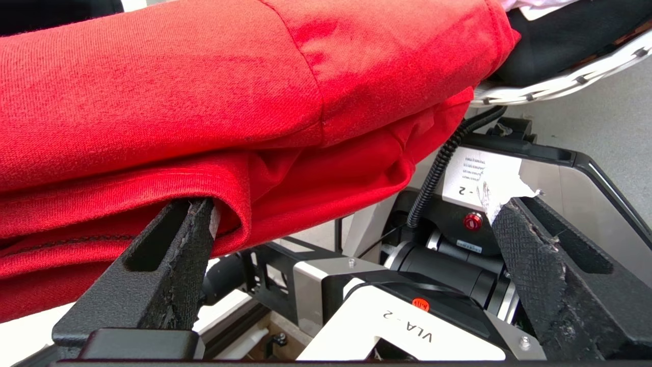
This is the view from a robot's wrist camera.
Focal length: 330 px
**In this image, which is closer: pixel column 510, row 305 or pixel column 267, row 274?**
pixel column 510, row 305

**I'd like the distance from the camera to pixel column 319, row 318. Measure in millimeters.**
474 mm

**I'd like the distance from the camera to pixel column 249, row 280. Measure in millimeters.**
559 mm

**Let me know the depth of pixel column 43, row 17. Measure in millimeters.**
413 mm

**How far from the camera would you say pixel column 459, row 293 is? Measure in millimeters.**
406 mm

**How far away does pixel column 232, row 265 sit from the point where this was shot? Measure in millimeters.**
530 mm

